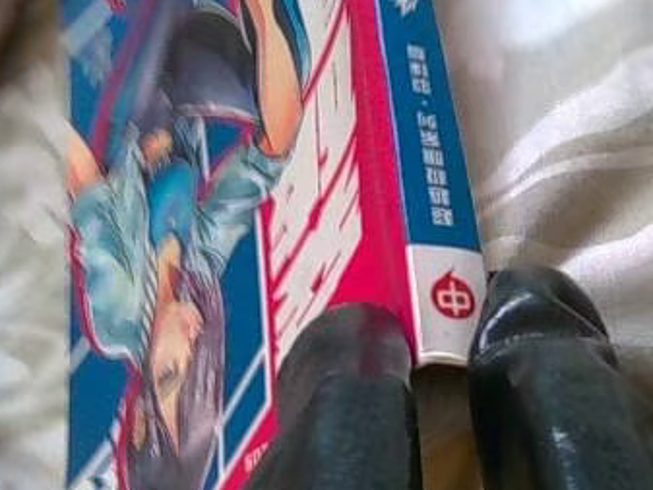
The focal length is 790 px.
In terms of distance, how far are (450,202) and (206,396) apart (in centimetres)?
8.7

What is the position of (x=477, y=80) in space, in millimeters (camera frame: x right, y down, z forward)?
(32, -35, 165)

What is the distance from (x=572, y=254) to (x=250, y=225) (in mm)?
73

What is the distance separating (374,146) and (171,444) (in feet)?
0.316

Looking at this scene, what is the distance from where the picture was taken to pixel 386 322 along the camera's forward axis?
8.9cm

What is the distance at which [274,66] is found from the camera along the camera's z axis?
0.570 ft

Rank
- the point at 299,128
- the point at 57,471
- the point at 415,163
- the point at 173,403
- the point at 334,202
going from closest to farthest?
the point at 415,163, the point at 334,202, the point at 299,128, the point at 173,403, the point at 57,471

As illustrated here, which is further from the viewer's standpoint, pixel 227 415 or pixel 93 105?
pixel 93 105

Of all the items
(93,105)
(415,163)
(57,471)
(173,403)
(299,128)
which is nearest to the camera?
(415,163)

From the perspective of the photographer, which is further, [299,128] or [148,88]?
[148,88]

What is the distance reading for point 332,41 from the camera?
148 mm

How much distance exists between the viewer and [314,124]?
15.0 cm

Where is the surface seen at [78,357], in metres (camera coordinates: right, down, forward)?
(-0.069, 0.032, 0.226)

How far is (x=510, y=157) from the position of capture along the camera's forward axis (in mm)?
150

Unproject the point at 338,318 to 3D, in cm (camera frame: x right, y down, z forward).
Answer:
(0.1, 0.9, 9.0)

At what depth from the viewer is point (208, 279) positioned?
0.605ft

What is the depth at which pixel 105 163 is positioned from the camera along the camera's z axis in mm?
247

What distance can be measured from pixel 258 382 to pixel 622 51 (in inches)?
3.74

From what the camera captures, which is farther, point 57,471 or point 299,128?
point 57,471

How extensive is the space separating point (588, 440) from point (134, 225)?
0.186m

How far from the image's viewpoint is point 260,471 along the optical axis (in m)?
0.067

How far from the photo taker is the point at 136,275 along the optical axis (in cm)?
22.1

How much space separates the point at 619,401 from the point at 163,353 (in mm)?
147
